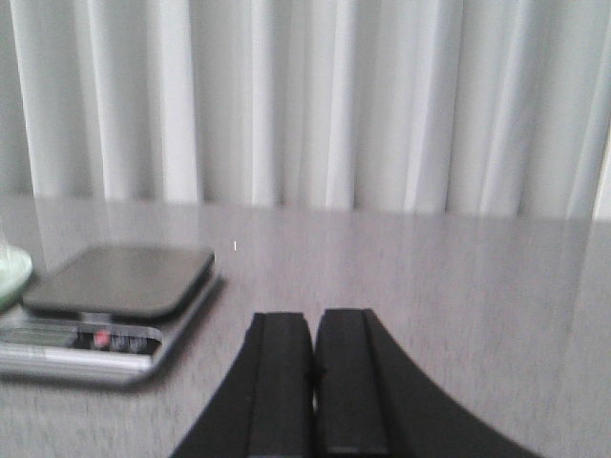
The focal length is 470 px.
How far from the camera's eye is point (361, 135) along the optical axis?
0.783m

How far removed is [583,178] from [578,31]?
229 millimetres

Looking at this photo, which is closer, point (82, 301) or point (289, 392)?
point (289, 392)

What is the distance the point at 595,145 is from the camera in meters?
0.748

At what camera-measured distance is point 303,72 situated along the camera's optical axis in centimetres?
76.4

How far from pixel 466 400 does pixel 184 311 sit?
23.2 cm

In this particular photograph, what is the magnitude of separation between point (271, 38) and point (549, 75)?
0.435 metres

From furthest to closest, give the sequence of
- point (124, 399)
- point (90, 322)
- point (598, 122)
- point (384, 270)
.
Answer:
point (598, 122) → point (384, 270) → point (90, 322) → point (124, 399)

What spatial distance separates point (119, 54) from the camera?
76.8cm

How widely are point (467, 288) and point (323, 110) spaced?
0.390m

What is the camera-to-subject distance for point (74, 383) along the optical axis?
34.4 cm

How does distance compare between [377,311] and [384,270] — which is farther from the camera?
[384,270]

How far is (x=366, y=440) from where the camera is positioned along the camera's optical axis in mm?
72

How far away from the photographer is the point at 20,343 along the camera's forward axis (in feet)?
1.162

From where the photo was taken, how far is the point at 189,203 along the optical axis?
0.823 meters

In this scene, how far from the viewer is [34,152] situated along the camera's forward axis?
819 mm

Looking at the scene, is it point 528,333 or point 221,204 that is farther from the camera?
point 221,204

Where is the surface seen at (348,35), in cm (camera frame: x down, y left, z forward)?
(-27.7, -7.0, 71.7)

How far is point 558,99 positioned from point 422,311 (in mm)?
485

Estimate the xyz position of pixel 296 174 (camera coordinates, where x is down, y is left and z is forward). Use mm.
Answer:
(-76, 11, 815)

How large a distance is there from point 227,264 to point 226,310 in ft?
0.379

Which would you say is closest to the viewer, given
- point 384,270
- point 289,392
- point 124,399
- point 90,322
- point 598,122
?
point 289,392

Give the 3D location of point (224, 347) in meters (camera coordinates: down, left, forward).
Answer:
(0.108, 0.064, 0.391)
